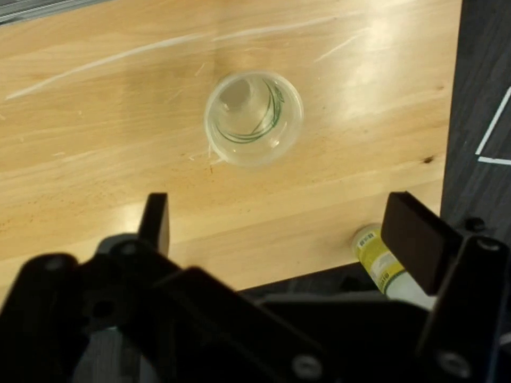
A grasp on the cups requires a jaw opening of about 11.9 cm.
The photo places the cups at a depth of 50.0 cm.
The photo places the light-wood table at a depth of 48.9 cm.
